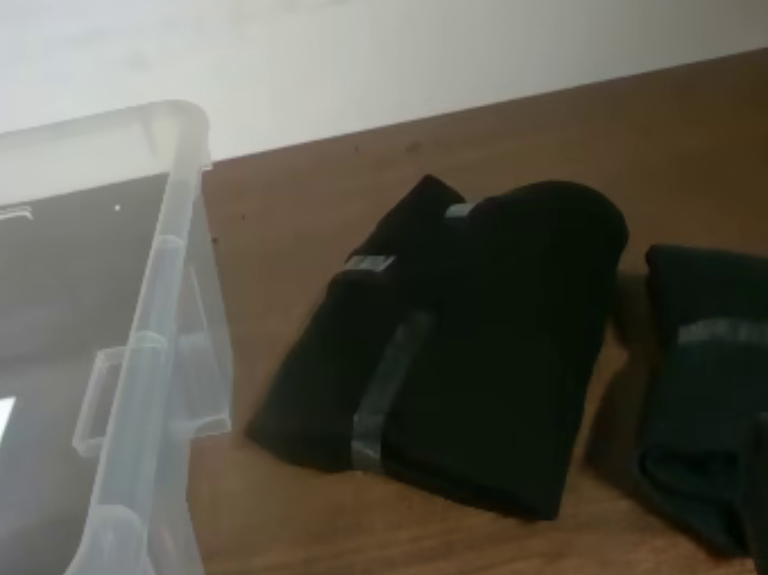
**Question:** Would translating the black garment at (501, 286) in the image's +x direction increase its horizontal distance from the gripper? (yes/no)
**Answer:** yes

**Question:** Can you tell me whether moving the gripper 9.6 centimetres forward would bring its fingertips beyond the black garment at (501, 286)? (yes/no)
**Answer:** no

